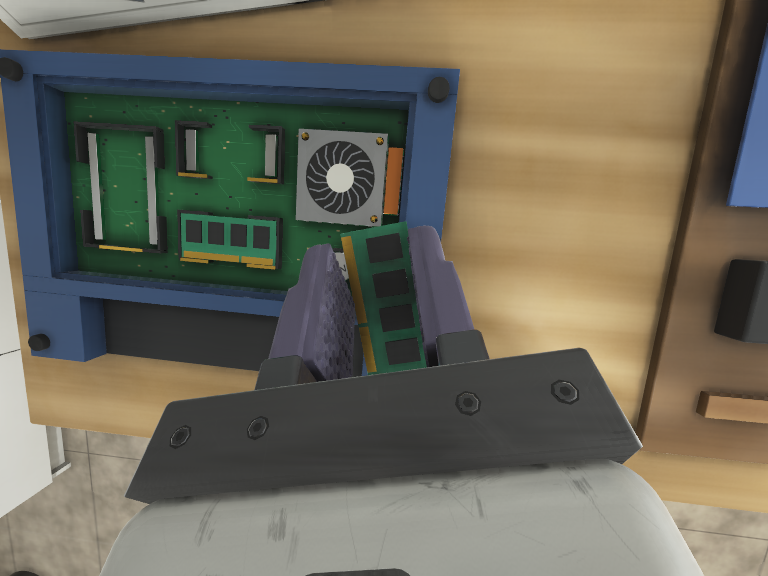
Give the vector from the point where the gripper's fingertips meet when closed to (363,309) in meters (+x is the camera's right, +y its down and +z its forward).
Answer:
(-0.007, 0.017, 0.012)

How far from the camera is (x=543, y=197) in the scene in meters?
0.21

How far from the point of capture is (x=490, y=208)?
21.3 cm

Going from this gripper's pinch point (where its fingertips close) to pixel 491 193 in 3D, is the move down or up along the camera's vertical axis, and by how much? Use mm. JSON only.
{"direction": "up", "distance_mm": 57}

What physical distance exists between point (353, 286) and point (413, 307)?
29mm

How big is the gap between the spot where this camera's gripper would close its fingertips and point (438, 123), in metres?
0.11

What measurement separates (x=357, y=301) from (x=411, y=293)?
0.03 m

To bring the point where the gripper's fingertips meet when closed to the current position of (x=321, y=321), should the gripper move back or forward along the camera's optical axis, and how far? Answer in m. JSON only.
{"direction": "back", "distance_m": 0.036}

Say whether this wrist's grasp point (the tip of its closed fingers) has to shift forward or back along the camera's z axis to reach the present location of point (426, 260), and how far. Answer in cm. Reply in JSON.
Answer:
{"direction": "back", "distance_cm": 3.1}

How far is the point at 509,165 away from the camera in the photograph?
0.682ft

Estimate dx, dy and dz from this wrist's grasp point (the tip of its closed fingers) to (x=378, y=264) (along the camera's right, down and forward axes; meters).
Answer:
(0.000, -0.004, 0.009)

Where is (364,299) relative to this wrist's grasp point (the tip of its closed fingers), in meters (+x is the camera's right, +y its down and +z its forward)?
(-0.007, 0.012, 0.012)

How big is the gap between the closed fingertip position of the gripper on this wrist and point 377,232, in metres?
0.02

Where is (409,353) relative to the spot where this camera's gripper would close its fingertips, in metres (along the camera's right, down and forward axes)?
(0.014, 0.037, 0.012)

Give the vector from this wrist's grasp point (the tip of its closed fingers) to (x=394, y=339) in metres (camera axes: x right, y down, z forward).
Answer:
(0.007, 0.031, 0.013)

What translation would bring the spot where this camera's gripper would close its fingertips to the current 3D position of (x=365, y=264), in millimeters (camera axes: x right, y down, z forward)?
(-6, -4, 9)

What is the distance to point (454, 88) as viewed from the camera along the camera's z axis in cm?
17.8

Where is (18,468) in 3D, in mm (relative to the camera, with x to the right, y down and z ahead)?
(-1262, 623, 1077)

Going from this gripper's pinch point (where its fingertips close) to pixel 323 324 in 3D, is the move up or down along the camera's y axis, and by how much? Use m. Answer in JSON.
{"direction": "down", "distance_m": 0.018}

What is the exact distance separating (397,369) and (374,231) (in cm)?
6.5
